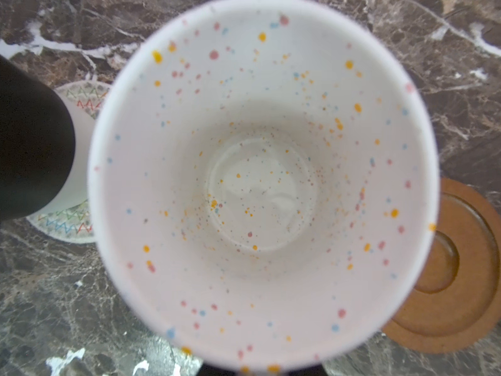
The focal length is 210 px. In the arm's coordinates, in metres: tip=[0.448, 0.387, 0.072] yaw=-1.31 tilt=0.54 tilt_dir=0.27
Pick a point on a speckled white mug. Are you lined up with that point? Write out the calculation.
Speckled white mug: pixel (264, 170)
Where the gripper would land: (258, 269)
Gap right in the image: about 0.005 m
Gap up in the image: about 0.065 m
Image right, in the arm's axes = (cos(yaw), sin(yaw)) = (cos(-1.31), sin(-1.31)) = (0.258, -0.966)
Image up, in the arm's axes = (-sin(yaw), cos(yaw)) = (0.966, 0.258)
Move = gap right * image right + gap up * image up = 0.005 * (0.258, -0.966) + 0.065 * (0.966, 0.258) = (0.064, 0.012) m
New position = tip + move = (0.448, 0.387) + (0.064, 0.012) = (0.512, 0.399) m
Length of the move = sqrt(0.064^2 + 0.012^2) = 0.065 m
Lined up (within 0.02 m)? 0.065 >= 0.02, so no
